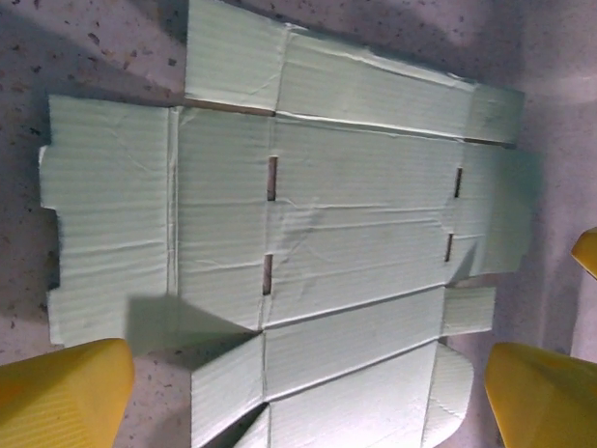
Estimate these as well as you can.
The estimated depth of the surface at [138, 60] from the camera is 133 mm.
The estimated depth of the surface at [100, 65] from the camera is 127 mm.
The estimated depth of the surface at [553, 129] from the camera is 322 mm.
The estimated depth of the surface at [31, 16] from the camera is 114 mm.
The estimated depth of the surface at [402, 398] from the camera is 261 mm.
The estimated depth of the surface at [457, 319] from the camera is 281 mm.
